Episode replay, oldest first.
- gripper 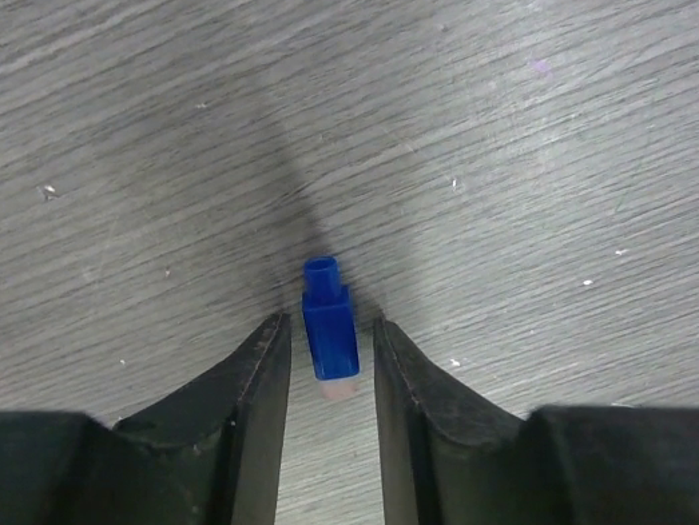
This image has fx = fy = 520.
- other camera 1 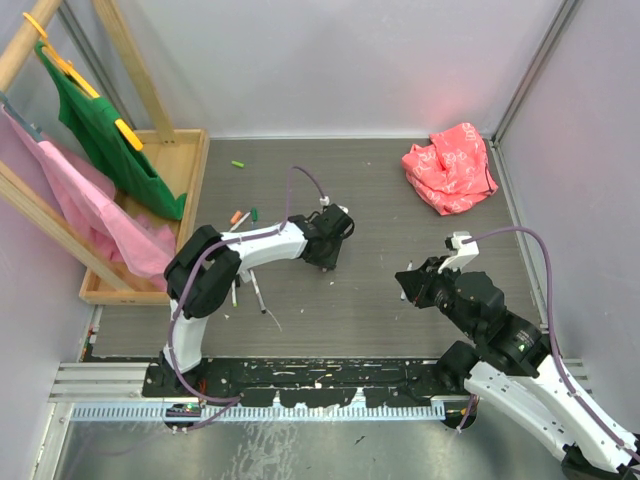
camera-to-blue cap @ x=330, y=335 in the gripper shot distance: 5 inches
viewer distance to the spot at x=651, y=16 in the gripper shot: 5 inches
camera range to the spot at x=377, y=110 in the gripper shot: 5 inches
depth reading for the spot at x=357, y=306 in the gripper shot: 6 inches
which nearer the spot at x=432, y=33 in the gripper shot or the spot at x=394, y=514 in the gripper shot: the spot at x=394, y=514 in the gripper shot
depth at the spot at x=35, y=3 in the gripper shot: 4 inches
